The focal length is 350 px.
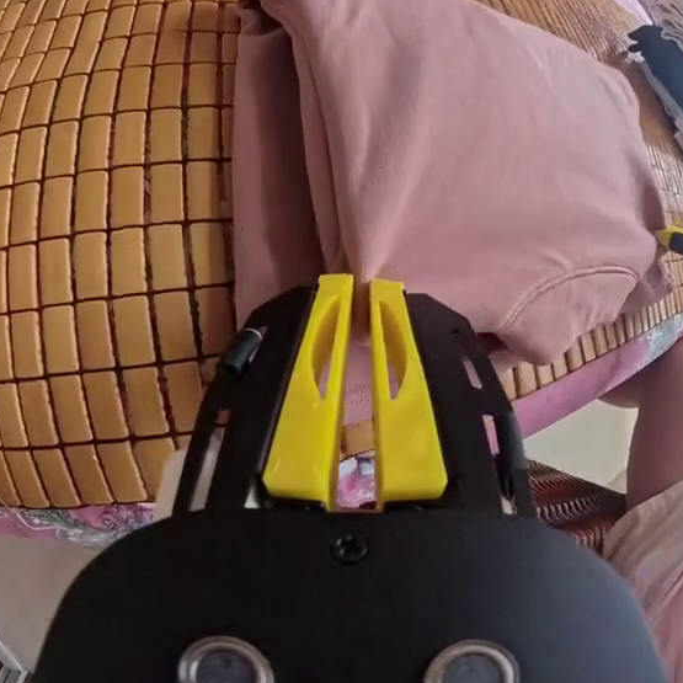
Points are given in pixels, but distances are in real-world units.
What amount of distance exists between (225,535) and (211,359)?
155mm

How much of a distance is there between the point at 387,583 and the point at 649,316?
48.5cm

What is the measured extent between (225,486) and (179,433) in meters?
0.148

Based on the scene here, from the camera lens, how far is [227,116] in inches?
7.52

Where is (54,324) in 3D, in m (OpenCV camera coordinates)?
(-0.174, -0.002, 0.171)

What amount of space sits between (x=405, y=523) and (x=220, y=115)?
0.243 m

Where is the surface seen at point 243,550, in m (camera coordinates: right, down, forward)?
(-0.017, 0.036, 0.053)

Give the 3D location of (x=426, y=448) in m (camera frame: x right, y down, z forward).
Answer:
(0.018, 0.024, 0.073)

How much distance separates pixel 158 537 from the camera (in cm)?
5.4

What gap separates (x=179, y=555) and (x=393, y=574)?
0.036 meters

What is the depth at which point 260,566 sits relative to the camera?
2.01 inches

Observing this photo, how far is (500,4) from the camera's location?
280 mm

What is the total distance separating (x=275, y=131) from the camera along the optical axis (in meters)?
0.176

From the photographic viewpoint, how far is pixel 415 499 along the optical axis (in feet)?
0.218

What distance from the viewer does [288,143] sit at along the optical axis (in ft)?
0.589

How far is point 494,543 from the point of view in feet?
0.169

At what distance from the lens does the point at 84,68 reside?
0.160m
